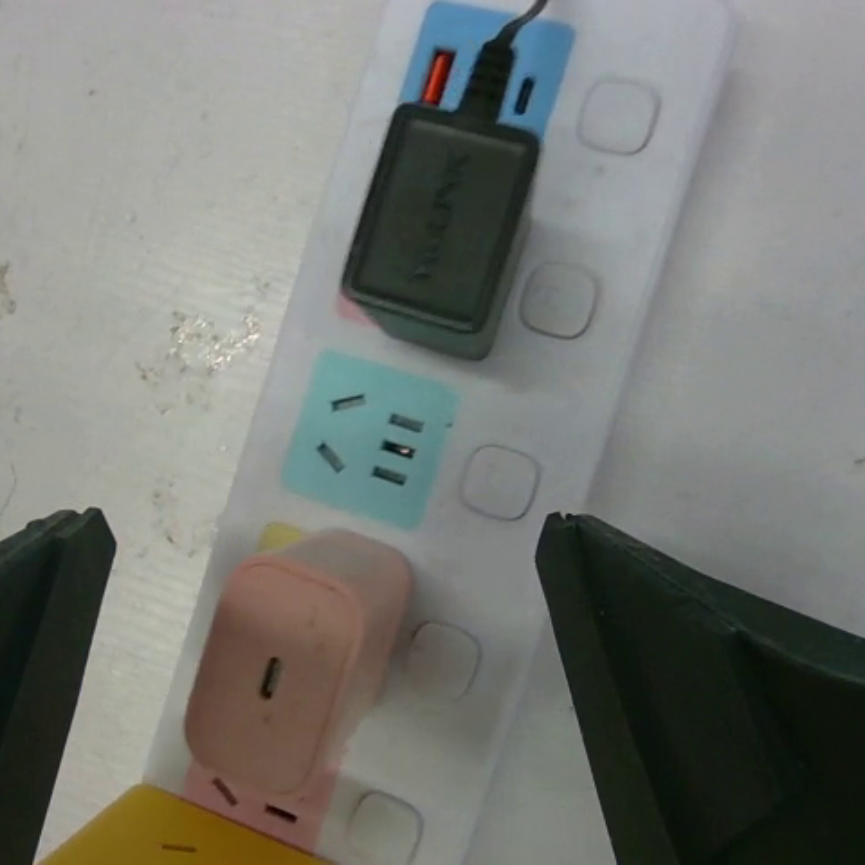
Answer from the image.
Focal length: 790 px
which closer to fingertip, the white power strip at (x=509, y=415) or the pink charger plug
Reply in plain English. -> Go with the pink charger plug.
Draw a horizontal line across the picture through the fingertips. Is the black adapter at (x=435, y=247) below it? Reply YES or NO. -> NO.
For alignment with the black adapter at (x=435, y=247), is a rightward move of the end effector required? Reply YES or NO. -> YES
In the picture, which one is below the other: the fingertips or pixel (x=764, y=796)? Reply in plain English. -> Pixel (x=764, y=796) appears below the fingertips in the picture.
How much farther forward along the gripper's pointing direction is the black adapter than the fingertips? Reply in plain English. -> 24mm more.
